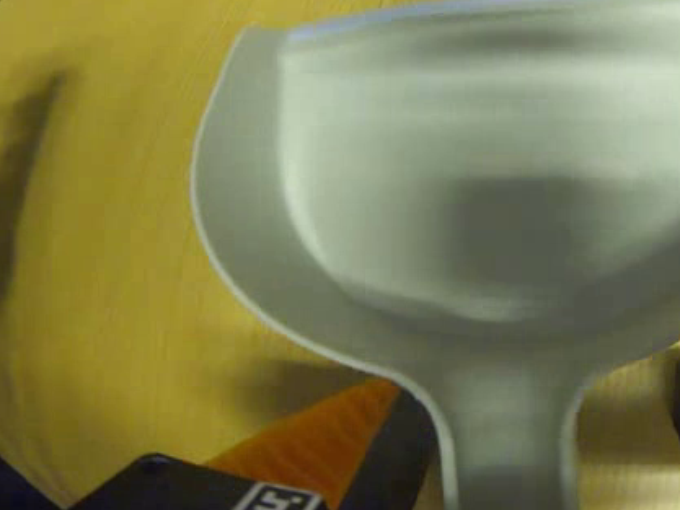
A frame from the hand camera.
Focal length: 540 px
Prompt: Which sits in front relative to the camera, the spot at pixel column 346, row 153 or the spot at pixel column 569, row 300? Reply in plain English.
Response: Going with the spot at pixel column 569, row 300.

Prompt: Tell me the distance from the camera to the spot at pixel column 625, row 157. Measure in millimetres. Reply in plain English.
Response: Approximately 141mm.

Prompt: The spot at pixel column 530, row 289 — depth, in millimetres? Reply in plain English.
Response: 150mm.

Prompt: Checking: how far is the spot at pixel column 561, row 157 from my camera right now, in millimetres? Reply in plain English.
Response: That's 151mm.

